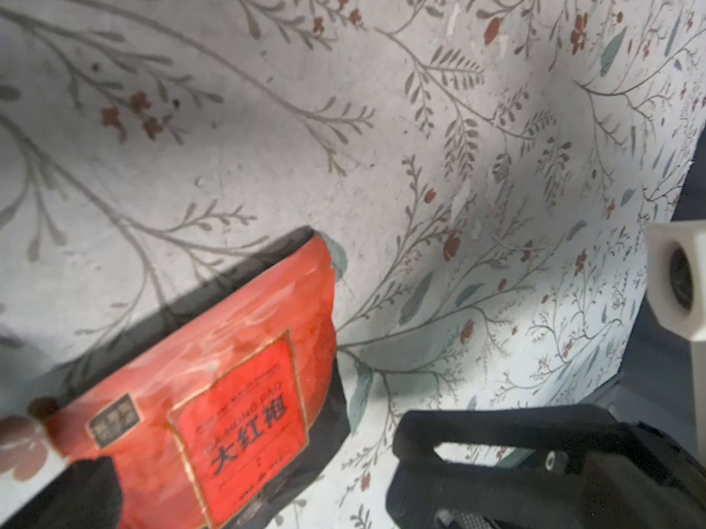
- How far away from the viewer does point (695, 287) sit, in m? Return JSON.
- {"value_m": 0.156}
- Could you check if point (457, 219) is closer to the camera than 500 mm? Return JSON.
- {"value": true}
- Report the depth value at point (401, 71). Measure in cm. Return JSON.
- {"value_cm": 14.9}
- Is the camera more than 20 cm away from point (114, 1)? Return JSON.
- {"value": false}
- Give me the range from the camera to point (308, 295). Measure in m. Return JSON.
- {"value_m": 0.146}
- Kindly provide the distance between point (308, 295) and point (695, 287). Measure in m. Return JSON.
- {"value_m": 0.116}
